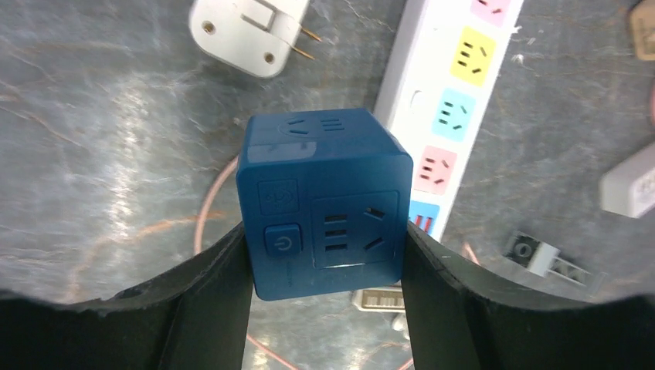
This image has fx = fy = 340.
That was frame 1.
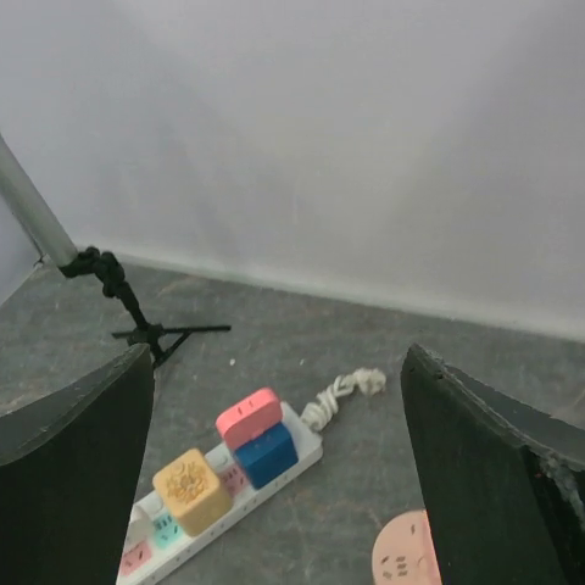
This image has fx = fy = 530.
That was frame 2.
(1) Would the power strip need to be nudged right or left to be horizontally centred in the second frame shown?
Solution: right
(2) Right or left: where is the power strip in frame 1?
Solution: right
